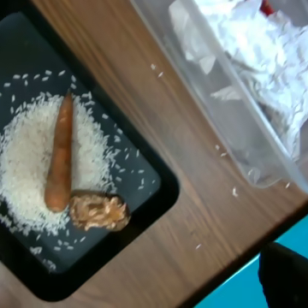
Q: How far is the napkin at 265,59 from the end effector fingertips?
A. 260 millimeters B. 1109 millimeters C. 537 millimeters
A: A
